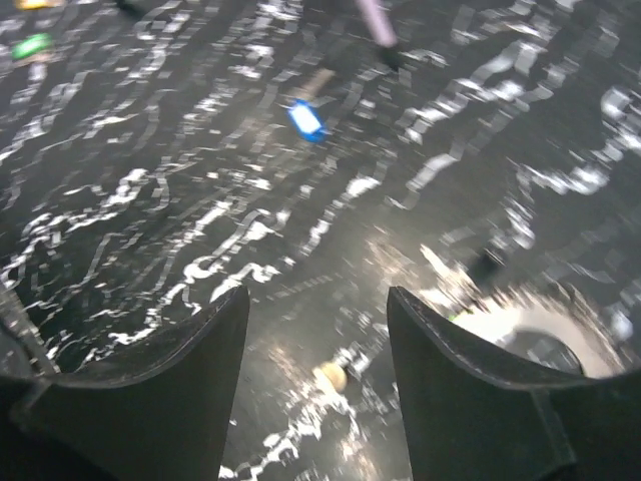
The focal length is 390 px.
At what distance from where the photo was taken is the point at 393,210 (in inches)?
14.31

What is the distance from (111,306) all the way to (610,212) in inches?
18.73

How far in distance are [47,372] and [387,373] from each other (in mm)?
351

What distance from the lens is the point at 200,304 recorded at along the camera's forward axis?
15.17 inches

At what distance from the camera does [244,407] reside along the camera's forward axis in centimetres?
35.8

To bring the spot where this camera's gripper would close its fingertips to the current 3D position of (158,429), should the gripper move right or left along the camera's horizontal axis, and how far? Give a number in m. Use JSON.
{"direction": "left", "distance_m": 0.027}

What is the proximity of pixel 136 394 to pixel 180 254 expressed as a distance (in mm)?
358

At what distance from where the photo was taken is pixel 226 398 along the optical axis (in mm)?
118

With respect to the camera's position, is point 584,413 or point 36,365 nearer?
point 584,413

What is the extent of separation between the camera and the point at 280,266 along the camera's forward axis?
376 millimetres

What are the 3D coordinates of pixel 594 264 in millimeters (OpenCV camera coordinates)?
(226, 16, 321)

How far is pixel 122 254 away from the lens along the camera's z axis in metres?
0.413

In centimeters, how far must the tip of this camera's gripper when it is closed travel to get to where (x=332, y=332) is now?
21.4

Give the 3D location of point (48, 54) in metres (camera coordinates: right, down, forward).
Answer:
(-0.343, -0.239, 0.488)

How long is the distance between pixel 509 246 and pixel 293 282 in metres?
0.194

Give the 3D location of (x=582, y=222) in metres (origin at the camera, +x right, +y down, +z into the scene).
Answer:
(0.221, -0.018, 0.329)

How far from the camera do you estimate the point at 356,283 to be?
14.09 inches

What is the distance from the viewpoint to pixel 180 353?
83 mm

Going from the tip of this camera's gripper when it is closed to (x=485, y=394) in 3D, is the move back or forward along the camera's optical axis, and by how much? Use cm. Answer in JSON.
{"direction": "back", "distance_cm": 8.6}

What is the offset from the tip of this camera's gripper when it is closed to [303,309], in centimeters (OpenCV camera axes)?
(-1.4, 4.0, 21.4)

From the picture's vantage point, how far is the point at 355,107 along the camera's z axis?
1.282 ft

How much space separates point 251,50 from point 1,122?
1.091ft

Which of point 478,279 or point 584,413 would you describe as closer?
point 584,413

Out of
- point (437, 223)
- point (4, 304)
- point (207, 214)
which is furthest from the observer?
point (4, 304)

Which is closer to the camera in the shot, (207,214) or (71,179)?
(207,214)

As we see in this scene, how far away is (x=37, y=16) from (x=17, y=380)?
0.651 metres

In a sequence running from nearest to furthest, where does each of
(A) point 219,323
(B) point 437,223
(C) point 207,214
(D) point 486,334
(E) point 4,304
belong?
1. (A) point 219,323
2. (D) point 486,334
3. (B) point 437,223
4. (C) point 207,214
5. (E) point 4,304
